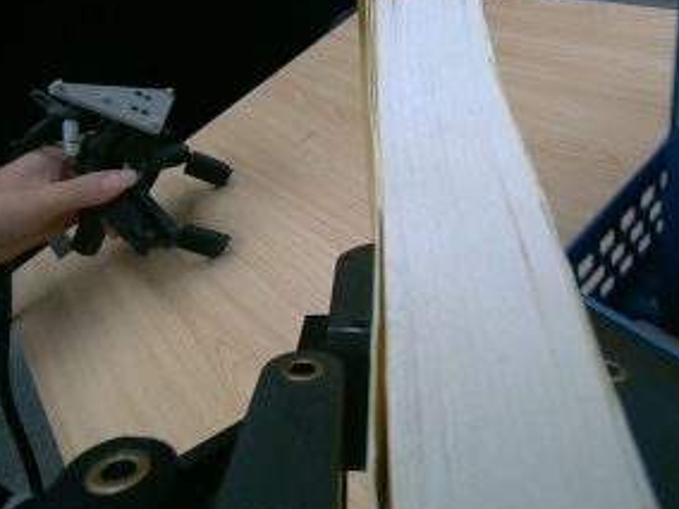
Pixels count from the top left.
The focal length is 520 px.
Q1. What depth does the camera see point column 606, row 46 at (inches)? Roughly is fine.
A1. 17 inches.

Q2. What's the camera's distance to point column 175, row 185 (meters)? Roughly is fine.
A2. 0.55 meters.

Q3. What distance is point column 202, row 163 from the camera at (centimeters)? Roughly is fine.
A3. 49 centimeters.

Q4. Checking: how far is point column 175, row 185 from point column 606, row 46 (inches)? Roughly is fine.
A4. 17 inches.

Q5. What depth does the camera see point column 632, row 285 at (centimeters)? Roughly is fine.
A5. 28 centimeters.

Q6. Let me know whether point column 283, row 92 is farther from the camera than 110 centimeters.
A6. Nope.

